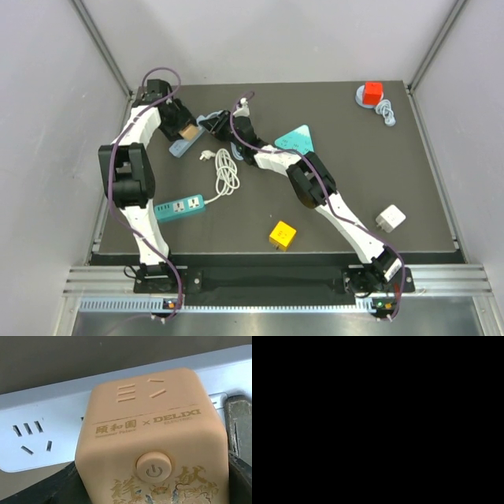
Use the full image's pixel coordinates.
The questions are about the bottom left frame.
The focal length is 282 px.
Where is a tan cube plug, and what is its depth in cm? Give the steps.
Pixel: (151, 456)
Edges: (77, 470), (227, 441)
Span in pixels = √((227 - 77)² + (470 - 441)²) = 153 px
True span ≈ 5.5 cm
Depth = focal length · true span / span in pixels = 282 · 5.5 / 153 = 10.1 cm
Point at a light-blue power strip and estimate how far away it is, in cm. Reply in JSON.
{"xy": [26, 427], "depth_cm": 16.0}
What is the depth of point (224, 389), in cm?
15.6
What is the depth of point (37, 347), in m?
0.173
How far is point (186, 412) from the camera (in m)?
0.106
